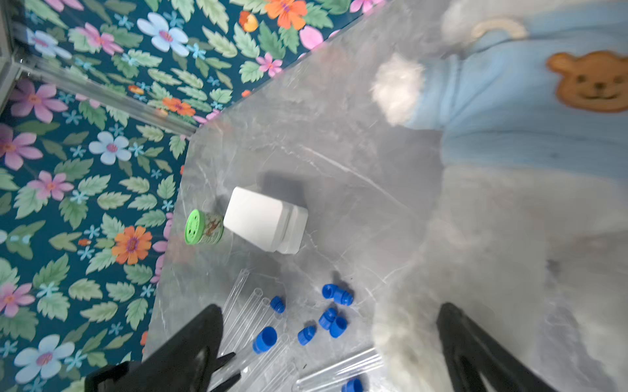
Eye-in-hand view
[INFO] dist the point at (199, 68) to the white teddy bear located at (509, 118): 60.9 cm.
[INFO] dist the point at (130, 129) to the point at (302, 173): 67.1 cm.
[INFO] dist the point at (121, 22) to the point at (115, 222): 49.5 cm.
[INFO] dist the point at (137, 182) to the point at (354, 30): 74.4 cm.
[INFO] range to the white teddy bear located at (509, 118): 13.8 cm.
